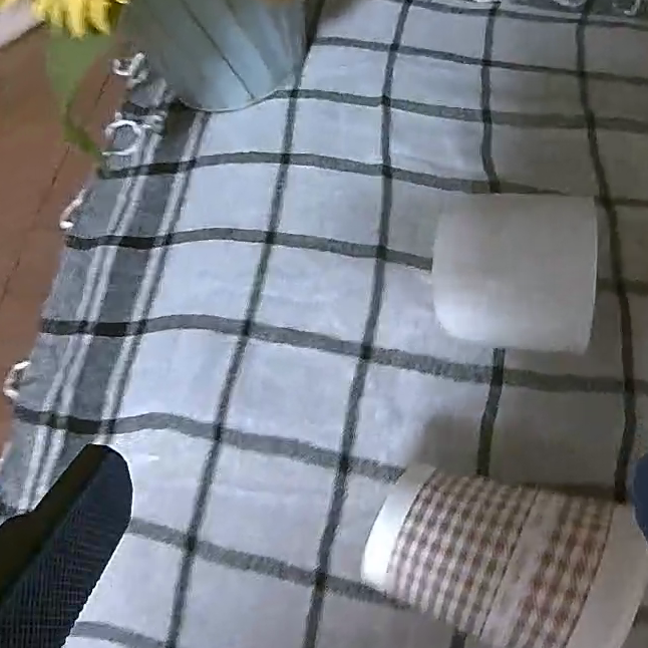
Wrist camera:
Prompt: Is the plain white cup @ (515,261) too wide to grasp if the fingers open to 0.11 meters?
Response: No

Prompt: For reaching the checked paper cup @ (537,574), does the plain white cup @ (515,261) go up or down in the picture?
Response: Down

